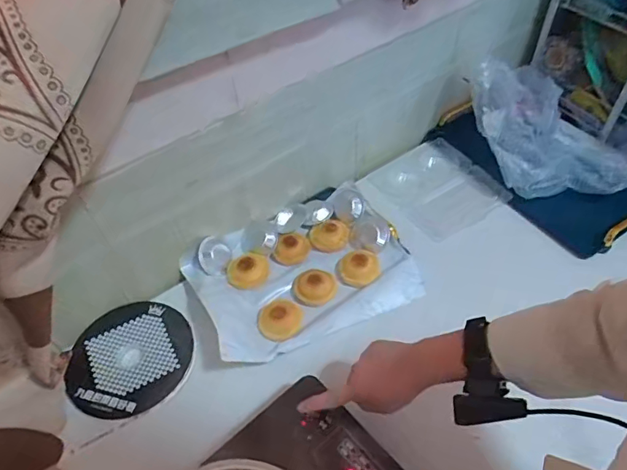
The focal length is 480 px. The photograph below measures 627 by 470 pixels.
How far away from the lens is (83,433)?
0.643 m

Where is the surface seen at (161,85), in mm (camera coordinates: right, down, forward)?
(-188, -186, 599)

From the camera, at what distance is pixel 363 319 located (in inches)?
28.19

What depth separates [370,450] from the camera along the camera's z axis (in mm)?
559

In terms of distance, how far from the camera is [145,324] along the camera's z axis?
732mm

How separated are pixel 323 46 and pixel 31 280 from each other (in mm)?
478

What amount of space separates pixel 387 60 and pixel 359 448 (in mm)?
588

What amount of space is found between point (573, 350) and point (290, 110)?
493mm

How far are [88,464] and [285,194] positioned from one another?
1.635 feet

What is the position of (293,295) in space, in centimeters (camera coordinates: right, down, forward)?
(-3.0, 9.4, 74.3)

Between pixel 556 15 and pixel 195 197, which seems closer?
pixel 195 197

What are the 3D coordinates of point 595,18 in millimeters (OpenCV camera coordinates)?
(524, -402, 868)

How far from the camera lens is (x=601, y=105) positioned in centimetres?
93.8

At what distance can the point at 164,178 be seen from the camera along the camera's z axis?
2.251 feet

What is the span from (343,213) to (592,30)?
602 mm

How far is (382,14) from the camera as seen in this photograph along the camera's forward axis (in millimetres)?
681

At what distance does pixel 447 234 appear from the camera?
0.809 meters

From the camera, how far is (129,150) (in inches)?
24.67

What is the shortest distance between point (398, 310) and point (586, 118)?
60.6 centimetres

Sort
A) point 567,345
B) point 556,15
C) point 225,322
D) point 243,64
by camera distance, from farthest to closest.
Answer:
point 556,15
point 225,322
point 243,64
point 567,345

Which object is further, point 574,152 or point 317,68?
point 574,152

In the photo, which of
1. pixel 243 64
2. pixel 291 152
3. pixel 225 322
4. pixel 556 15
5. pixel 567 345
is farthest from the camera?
pixel 556 15
